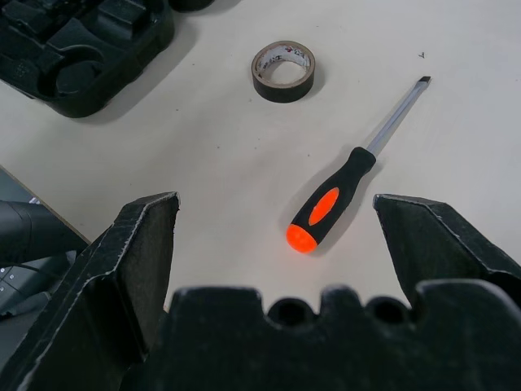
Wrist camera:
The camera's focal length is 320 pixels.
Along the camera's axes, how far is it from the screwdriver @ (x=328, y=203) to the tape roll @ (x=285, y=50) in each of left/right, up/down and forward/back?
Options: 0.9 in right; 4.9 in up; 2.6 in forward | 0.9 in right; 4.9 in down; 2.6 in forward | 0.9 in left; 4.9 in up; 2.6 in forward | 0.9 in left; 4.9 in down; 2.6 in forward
0.9 in left; 4.9 in up; 2.6 in forward
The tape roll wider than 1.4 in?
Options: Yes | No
Yes
